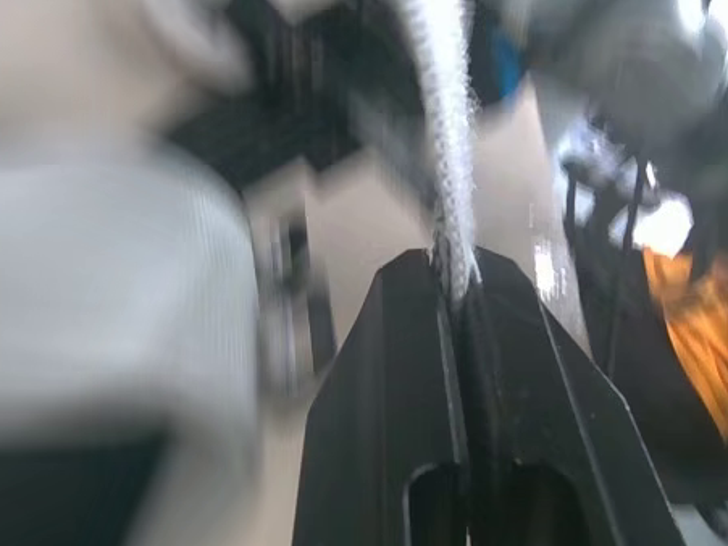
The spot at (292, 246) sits 25.6 centimetres from the camera.
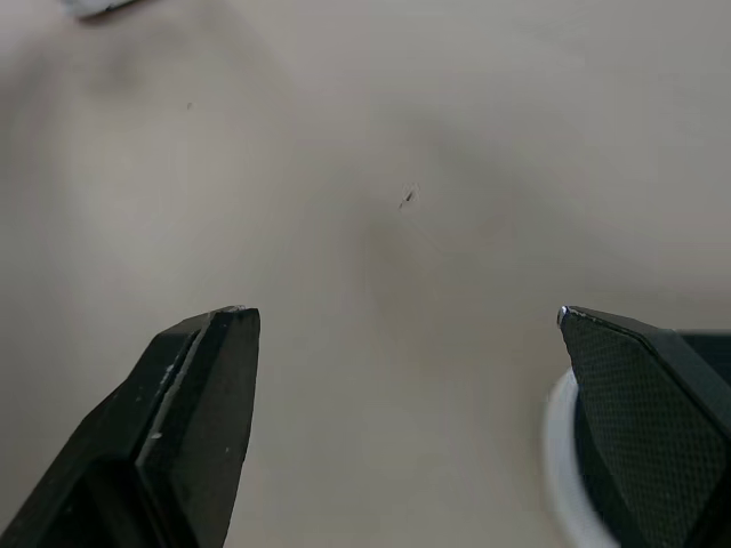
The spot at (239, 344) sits 8.2 centimetres from the camera.
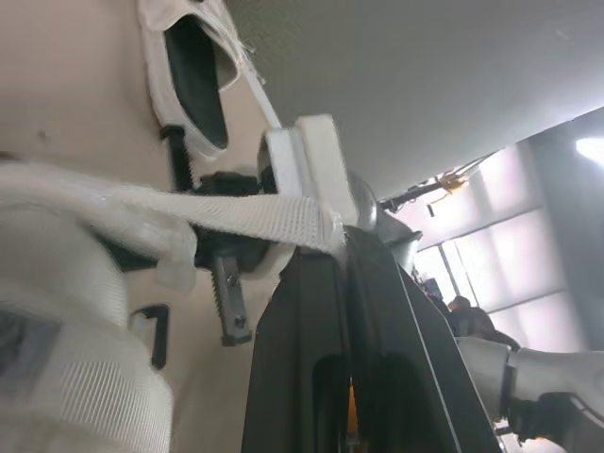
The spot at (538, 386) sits 29.0 centimetres from the camera.
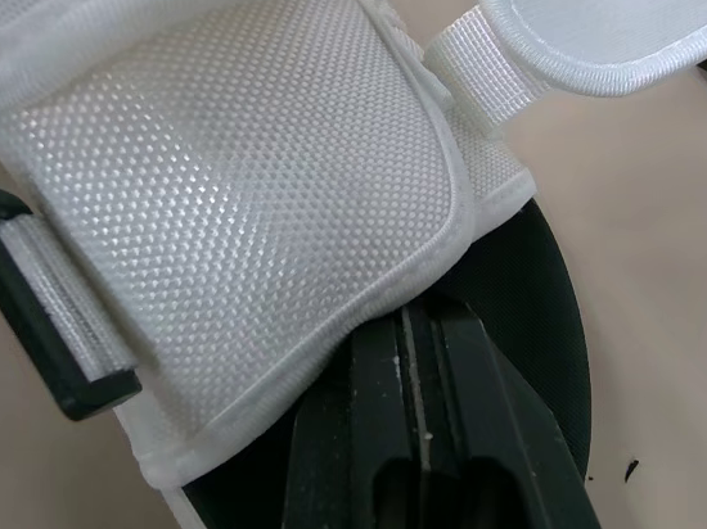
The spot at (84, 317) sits 6.4 centimetres from the camera.
